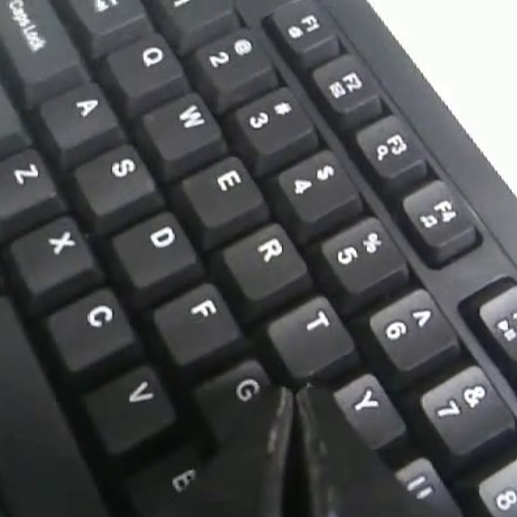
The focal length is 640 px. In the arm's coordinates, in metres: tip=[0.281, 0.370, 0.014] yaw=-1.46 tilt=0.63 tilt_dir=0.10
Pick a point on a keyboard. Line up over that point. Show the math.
Keyboard: pixel (161, 242)
Where the gripper would land: (292, 469)
Gap right in the image ≈ -0.029 m
Gap up in the image ≈ 0.046 m
Image right, in the arm's axes = (cos(yaw), sin(yaw)) = (cos(-1.46), sin(-1.46)) = (0.111, -0.994)
Image up, in the arm's axes = (-sin(yaw), cos(yaw)) = (0.994, 0.111)
Move = gap right * image right + gap up * image up = -0.029 * (0.111, -0.994) + 0.046 * (0.994, 0.111) = (0.043, 0.034) m
Goal = tip + move = (0.281, 0.370) + (0.043, 0.034) = (0.324, 0.404) m
Length of the move = sqrt(0.043^2 + 0.034^2) = 0.055 m
Lined up to begin with (within 0.02 m)? 0.055 >= 0.02, so no
